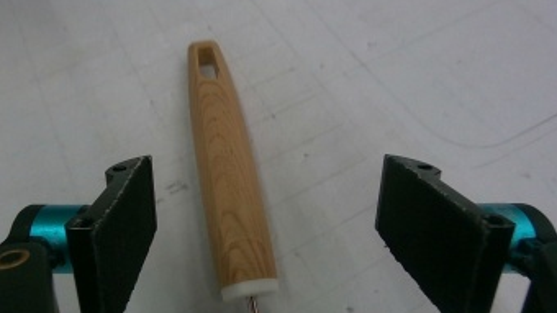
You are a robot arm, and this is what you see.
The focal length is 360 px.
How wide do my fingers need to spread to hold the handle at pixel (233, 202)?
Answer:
about 21 mm
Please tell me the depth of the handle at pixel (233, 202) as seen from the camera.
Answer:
about 130 mm
